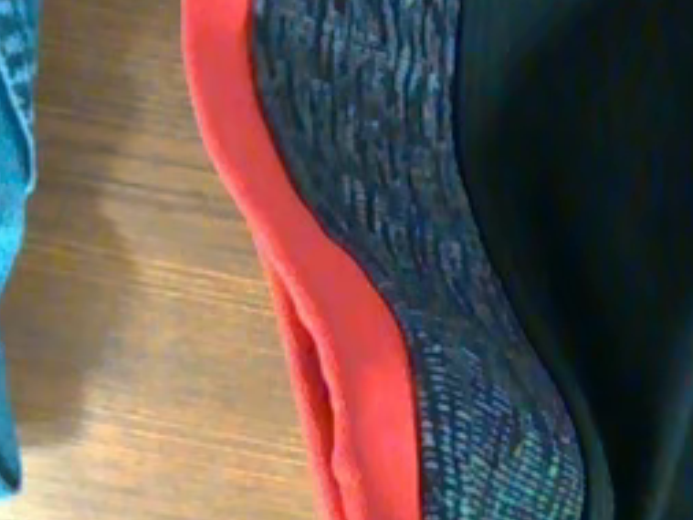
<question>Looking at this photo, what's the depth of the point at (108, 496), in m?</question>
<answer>0.277 metres</answer>
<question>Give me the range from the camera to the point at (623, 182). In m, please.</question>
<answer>0.231 metres</answer>
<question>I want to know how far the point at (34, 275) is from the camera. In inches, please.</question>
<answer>10.1 inches</answer>
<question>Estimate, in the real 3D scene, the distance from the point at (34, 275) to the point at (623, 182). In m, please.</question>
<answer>0.163 metres</answer>
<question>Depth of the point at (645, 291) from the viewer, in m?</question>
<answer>0.234 metres</answer>
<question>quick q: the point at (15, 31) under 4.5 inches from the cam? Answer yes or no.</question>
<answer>no</answer>
